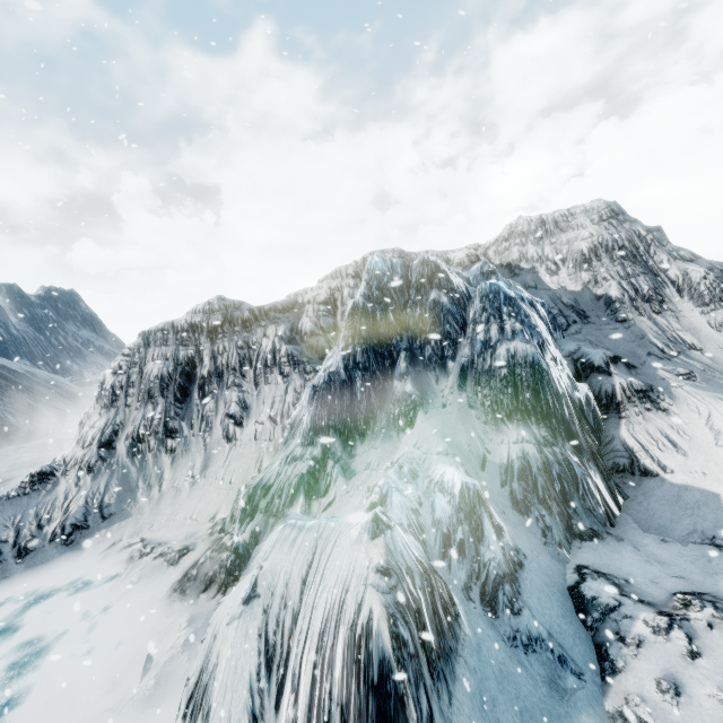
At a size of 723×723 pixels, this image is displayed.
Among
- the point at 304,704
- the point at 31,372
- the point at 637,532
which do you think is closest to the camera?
the point at 304,704

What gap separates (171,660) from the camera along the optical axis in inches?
177

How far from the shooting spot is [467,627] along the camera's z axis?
3.62 m

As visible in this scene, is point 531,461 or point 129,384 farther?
point 129,384

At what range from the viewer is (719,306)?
8297mm

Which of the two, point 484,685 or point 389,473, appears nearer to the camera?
point 484,685

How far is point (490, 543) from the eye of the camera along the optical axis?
4.32 m

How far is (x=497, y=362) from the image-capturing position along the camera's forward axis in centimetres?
719

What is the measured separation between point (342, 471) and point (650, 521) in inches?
179

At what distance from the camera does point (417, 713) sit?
2.79m

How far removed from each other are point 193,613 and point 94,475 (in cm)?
599

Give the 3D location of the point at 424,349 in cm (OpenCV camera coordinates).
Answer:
(144, -27, 831)

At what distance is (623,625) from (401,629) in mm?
2271

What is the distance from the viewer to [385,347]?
27.9ft

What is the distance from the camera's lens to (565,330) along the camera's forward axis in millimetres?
8766

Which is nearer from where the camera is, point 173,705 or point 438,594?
point 438,594

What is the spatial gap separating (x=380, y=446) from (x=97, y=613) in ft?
17.2

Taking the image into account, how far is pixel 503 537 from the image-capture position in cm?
455

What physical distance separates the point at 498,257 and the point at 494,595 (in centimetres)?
1049

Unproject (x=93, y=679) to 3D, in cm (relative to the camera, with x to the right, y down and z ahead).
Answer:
(-340, 403, 458)

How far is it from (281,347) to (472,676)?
9.12 m

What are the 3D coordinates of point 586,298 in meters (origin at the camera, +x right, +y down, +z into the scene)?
(5.89, -1.64, 9.45)

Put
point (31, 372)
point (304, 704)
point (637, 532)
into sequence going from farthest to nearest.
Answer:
point (31, 372), point (637, 532), point (304, 704)
